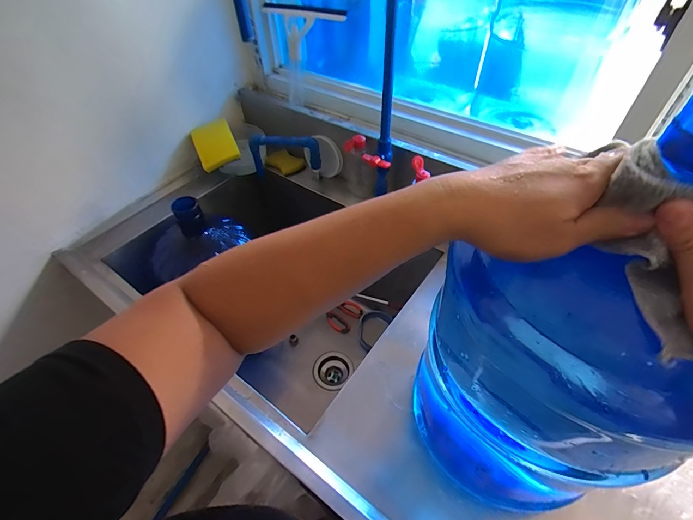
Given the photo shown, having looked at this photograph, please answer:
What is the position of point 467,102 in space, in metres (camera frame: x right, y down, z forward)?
(0.320, -0.418, 0.939)

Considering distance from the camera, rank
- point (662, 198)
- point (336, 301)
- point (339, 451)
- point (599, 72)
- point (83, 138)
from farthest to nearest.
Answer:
1. point (599, 72)
2. point (83, 138)
3. point (339, 451)
4. point (336, 301)
5. point (662, 198)

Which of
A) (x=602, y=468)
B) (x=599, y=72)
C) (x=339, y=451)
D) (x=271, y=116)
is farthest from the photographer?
(x=271, y=116)

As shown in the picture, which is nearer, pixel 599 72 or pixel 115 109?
pixel 115 109

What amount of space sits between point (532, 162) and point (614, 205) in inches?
2.20

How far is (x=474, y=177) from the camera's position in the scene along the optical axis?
230 mm

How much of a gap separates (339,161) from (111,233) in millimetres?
570

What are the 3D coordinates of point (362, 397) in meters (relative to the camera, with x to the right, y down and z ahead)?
(0.024, 0.215, 0.558)

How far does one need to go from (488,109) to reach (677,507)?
820mm

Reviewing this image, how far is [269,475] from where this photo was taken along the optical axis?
2.644ft

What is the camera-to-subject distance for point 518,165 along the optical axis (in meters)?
0.233

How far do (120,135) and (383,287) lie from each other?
752mm

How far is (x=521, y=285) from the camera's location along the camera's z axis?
11.13 inches

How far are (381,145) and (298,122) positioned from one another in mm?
419

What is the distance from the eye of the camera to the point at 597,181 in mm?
219

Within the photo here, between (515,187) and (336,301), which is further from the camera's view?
(336,301)

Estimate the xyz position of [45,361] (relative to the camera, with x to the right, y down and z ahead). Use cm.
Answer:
(-17.1, 5.8, 20.2)

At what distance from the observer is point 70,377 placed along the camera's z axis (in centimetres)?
20.2

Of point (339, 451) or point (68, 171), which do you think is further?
point (68, 171)

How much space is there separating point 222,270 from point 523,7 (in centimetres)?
85.0

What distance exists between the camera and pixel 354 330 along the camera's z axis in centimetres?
108.4

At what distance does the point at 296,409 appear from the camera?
1.051 m

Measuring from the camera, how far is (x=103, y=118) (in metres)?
0.625
